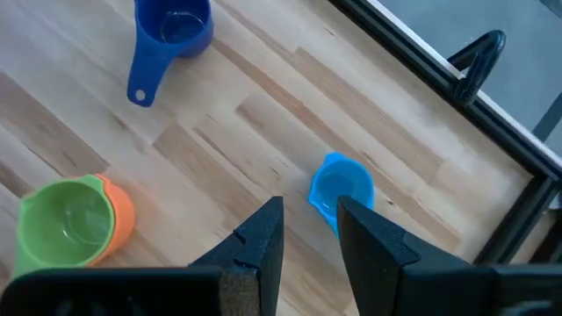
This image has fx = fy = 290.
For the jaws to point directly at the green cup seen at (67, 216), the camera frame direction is down.
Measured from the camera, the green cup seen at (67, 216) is 0.293 metres away.
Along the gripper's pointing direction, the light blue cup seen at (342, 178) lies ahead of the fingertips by 0.188 metres.
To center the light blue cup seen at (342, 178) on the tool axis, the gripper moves 0.049 metres right and 0.072 metres down.
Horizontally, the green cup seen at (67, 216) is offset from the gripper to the left.
